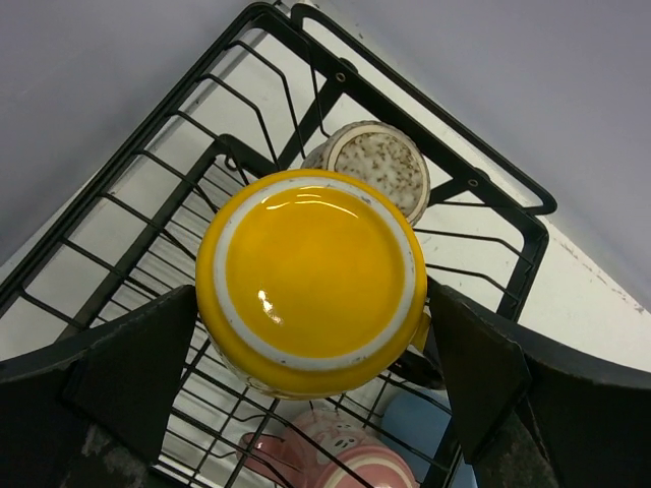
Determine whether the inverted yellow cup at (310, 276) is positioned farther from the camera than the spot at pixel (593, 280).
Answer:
no
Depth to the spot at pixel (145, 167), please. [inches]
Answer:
about 15.6 in
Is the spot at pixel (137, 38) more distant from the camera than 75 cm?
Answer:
no
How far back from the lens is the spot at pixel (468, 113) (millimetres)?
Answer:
about 525 mm
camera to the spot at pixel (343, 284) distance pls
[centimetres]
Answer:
about 13.4 cm
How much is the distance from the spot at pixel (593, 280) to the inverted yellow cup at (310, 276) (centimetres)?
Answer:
about 58.1 cm
